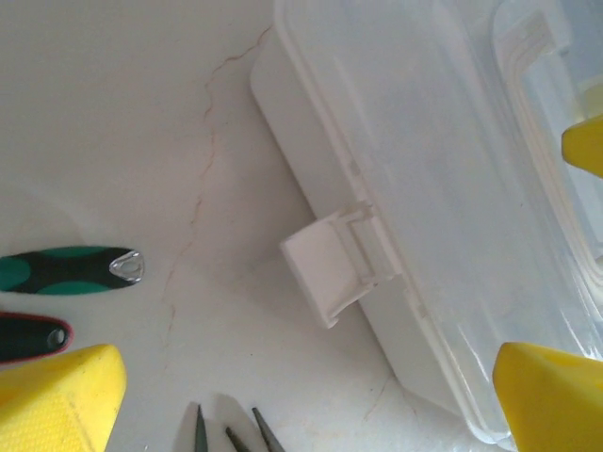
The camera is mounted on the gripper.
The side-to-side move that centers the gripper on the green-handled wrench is 112 mm left.
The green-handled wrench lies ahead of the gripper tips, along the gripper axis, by 79 mm.
